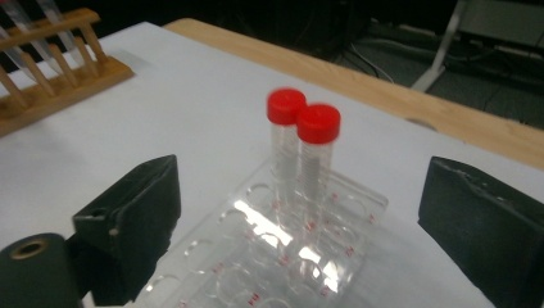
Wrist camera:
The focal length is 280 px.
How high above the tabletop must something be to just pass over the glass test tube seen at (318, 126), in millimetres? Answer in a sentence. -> It reaches 127 mm.
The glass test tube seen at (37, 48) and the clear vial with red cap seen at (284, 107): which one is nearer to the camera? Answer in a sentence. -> The clear vial with red cap is closer.
